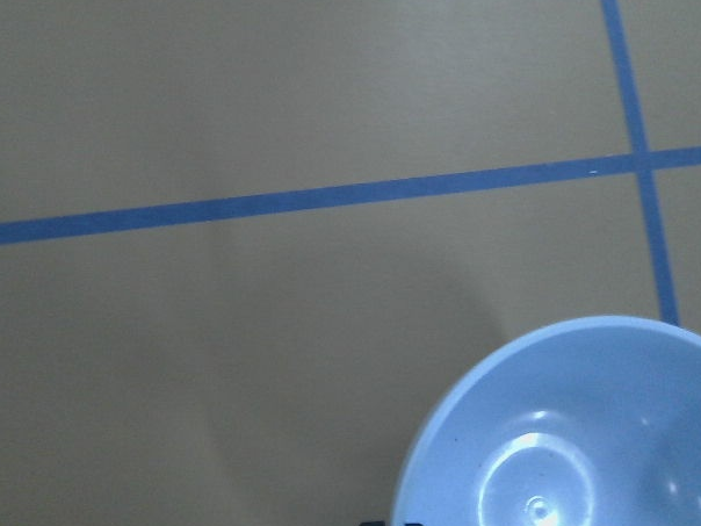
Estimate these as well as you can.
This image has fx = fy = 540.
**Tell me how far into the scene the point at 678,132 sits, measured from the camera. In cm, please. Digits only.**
29.7

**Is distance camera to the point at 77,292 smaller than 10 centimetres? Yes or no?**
No

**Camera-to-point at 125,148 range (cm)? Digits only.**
26.0

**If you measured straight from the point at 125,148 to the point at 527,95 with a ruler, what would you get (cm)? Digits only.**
20.8

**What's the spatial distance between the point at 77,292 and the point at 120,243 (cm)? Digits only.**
2.9

